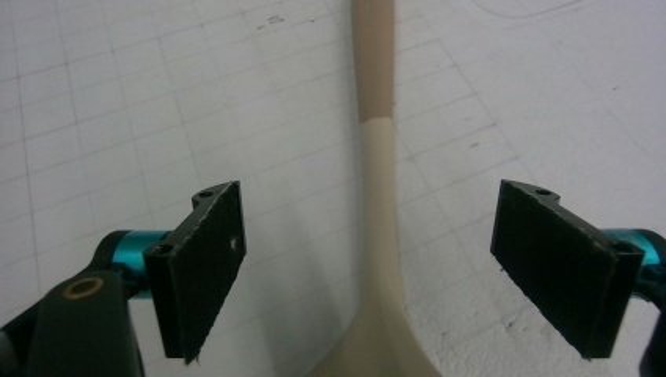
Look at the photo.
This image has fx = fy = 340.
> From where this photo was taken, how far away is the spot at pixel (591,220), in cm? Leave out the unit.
15.1
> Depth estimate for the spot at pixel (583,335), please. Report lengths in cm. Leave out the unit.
6.8
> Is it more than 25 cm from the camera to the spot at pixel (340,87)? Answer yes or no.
no
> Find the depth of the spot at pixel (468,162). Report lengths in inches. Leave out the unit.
6.3
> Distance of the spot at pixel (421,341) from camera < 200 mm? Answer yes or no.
yes
